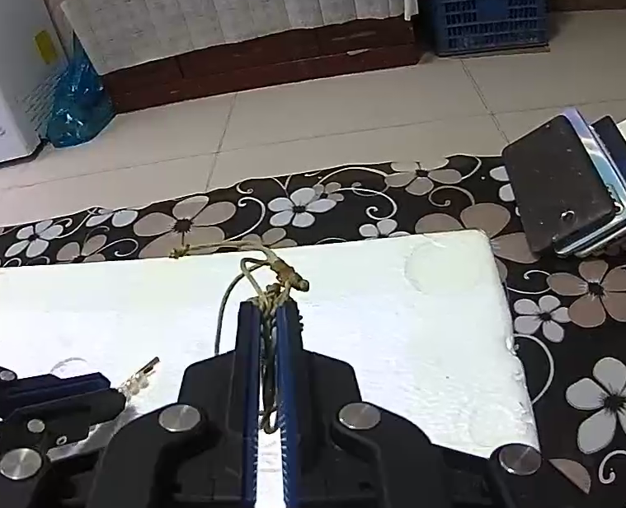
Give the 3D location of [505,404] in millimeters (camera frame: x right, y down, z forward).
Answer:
(78, 62, 190)

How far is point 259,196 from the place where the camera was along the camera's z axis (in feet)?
1.586

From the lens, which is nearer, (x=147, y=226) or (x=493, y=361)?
(x=493, y=361)

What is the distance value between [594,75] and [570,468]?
153.2cm

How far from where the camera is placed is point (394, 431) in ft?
0.255

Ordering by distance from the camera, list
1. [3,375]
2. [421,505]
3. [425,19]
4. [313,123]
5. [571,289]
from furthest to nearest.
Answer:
[425,19] > [313,123] > [571,289] > [3,375] > [421,505]

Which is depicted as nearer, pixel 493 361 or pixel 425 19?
pixel 493 361

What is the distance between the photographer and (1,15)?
55.22 inches

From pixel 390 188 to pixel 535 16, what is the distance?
1453 millimetres

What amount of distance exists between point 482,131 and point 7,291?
4.013ft

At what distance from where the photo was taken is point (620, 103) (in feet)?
4.130

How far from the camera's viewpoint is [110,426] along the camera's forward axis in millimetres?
207

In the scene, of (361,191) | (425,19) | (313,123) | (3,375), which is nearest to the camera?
(3,375)

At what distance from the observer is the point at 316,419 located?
83 millimetres

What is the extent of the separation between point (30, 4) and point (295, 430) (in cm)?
209.2

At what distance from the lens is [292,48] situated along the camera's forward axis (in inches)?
61.53

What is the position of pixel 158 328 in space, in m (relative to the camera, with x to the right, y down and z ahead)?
(-0.078, 0.040, 0.251)

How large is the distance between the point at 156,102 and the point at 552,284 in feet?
5.441

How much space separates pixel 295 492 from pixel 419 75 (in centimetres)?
162.7

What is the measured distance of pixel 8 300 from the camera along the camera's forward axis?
286 millimetres

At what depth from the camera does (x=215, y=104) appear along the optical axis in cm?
163.7

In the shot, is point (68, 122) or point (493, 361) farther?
point (68, 122)

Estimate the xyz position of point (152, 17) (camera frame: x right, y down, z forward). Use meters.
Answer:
(-0.517, -0.771, 1.474)
